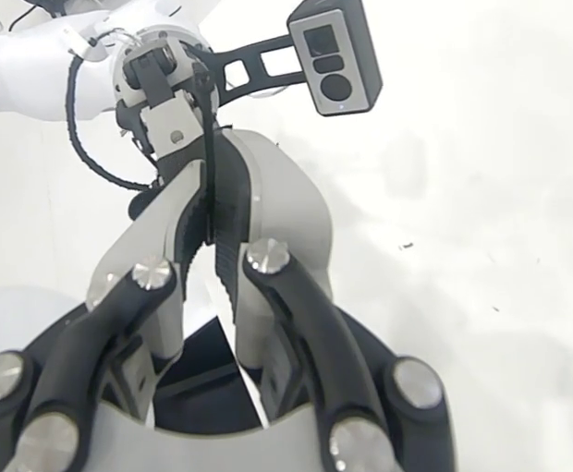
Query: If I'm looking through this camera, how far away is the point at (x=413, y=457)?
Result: 7.3 centimeters.
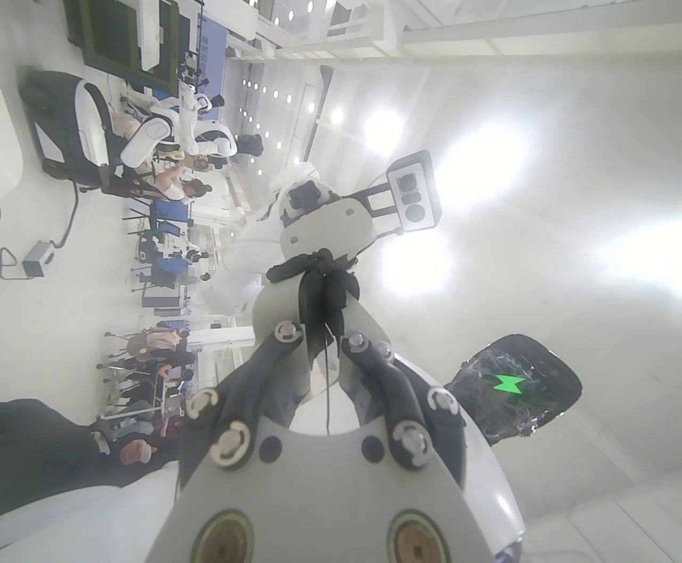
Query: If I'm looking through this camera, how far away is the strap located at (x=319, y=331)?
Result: 11.3 centimeters.
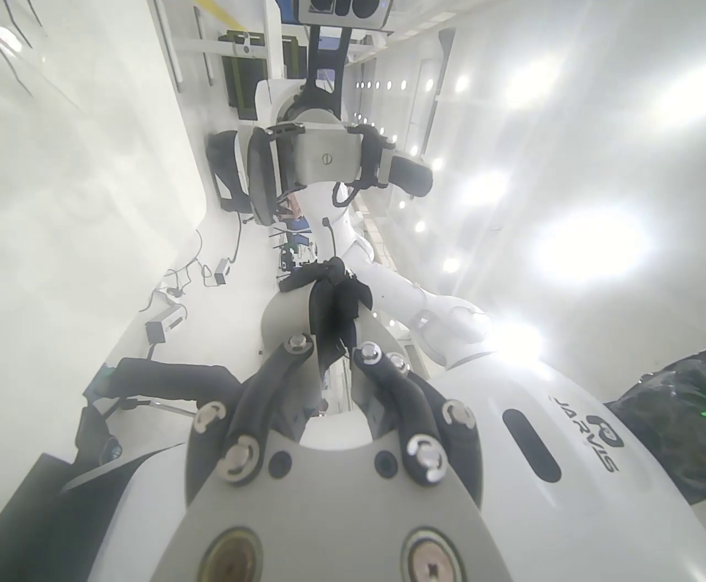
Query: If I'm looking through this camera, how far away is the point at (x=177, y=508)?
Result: 25.7 centimeters.
